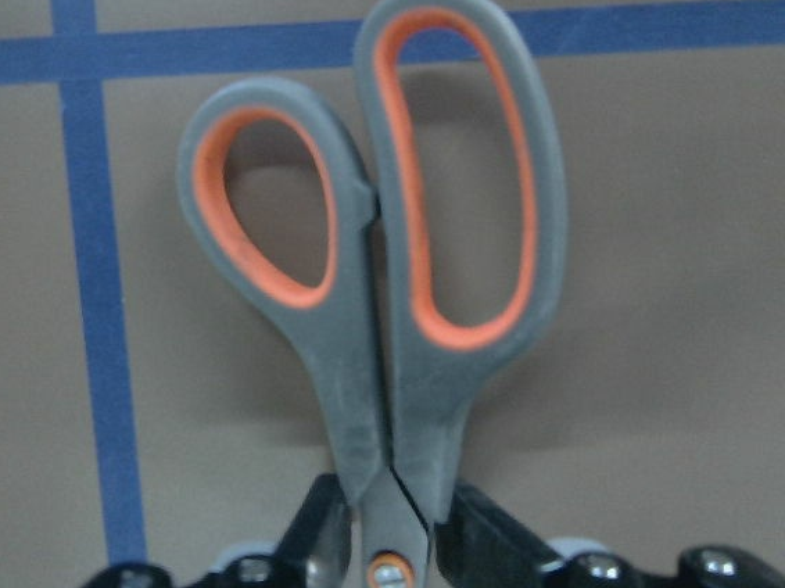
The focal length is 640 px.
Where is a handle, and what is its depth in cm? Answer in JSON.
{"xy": [444, 359], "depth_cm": 13.1}
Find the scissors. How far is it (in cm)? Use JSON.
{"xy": [398, 456], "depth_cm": 13.6}
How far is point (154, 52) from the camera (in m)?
0.144
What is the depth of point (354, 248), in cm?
13.2
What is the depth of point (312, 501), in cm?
14.1
